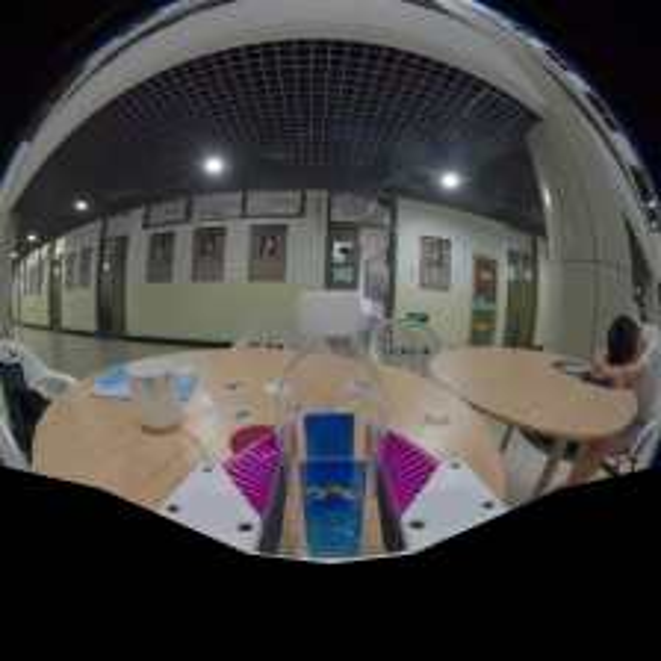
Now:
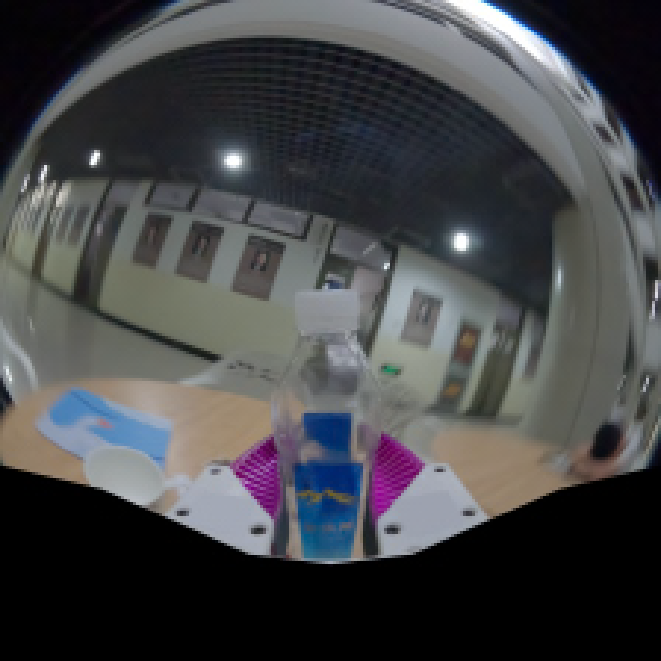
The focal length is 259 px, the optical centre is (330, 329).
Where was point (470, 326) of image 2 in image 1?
[484, 261]
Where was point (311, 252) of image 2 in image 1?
[313, 226]
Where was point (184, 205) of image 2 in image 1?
[182, 217]
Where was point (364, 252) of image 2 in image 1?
[367, 213]
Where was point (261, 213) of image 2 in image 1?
[257, 203]
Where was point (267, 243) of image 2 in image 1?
[269, 228]
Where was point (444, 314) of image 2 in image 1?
[455, 255]
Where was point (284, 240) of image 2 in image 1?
[285, 221]
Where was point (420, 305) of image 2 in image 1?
[430, 250]
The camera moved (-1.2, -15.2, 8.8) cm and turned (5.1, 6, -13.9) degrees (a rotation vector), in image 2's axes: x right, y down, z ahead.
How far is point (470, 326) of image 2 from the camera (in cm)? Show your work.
In image 1: (484, 261)
Lens distortion: too large to triangulate
Depth by eye ≈ 425.4 cm
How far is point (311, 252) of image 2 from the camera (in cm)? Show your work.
In image 1: (313, 226)
Lens distortion: small
With the camera's turn undone = (313, 226) rotated by (-5.1, -6, 13.9) degrees = (309, 247)
Shift in y = 247 − 252 = -5 px, too small to triangulate
Depth by eye ≈ 359.3 cm
